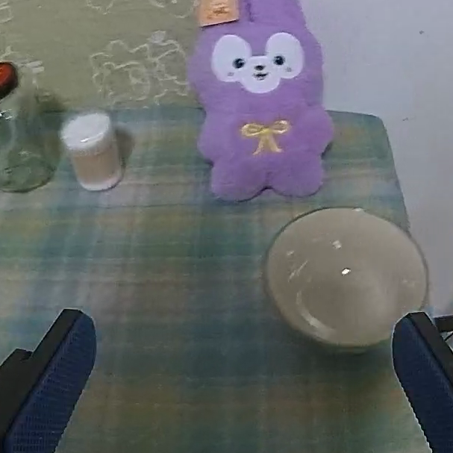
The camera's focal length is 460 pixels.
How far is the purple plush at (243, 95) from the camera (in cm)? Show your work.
Real size ≈ 12.3 cm
Edges: (200, 101), (321, 85)
Apparent size = sqrt((321 - 200)^2 + (101 - 85)^2) = 122 px
Distance = focal length * real size / apparent size = 460 * 12.3 / 122 = 46.4 cm
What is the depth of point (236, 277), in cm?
41.1
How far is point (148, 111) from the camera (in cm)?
57.0
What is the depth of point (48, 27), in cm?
48.8
